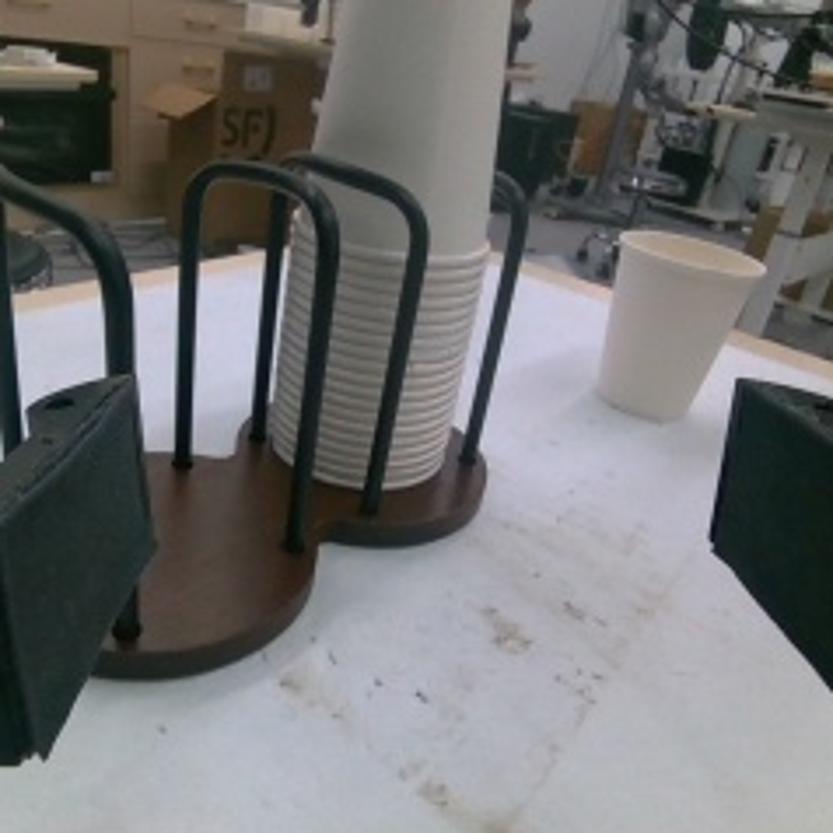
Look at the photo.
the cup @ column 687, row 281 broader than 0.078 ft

Yes.

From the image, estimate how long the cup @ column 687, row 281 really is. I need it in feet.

The object referred to as the cup @ column 687, row 281 is roughly 0.4 ft long.

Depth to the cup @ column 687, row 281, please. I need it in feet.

The cup @ column 687, row 281 sits 1.3 ft from the camera.

